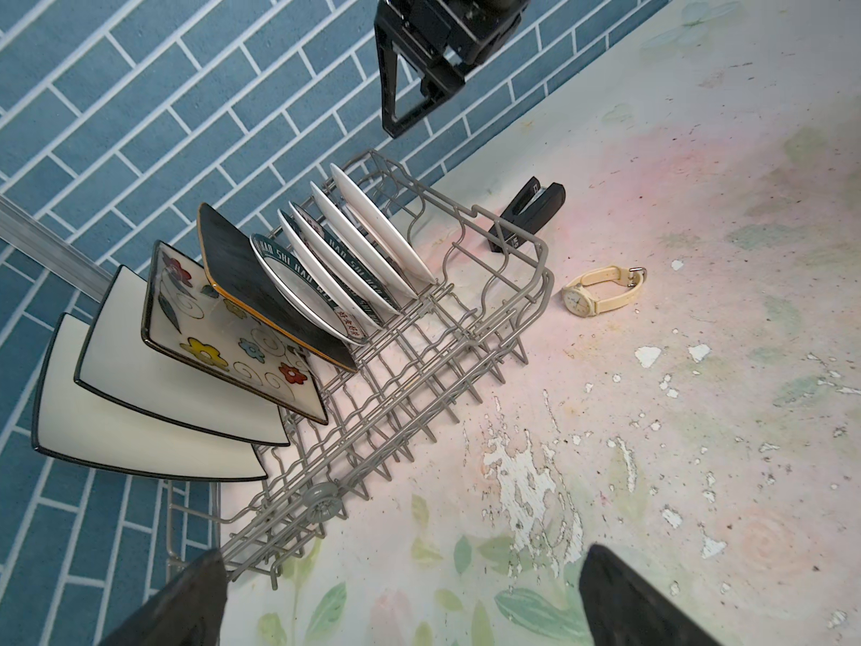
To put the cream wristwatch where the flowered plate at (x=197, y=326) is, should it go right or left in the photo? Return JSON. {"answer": "left"}
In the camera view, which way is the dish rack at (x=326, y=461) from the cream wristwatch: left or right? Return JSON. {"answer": "left"}
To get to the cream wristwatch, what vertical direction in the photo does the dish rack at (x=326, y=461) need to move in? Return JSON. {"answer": "up"}
